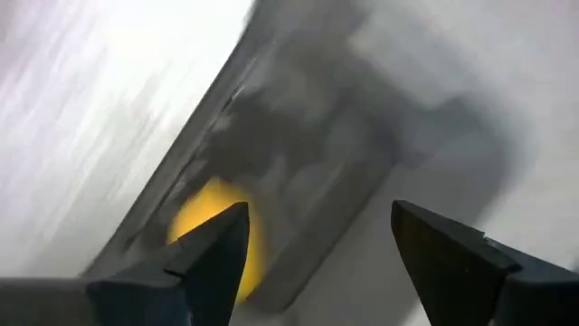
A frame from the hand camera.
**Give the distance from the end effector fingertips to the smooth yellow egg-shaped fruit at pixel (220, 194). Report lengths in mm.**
Roughly 109 millimetres

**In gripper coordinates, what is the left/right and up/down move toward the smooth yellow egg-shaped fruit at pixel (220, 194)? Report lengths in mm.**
Left: 59 millimetres, down: 31 millimetres

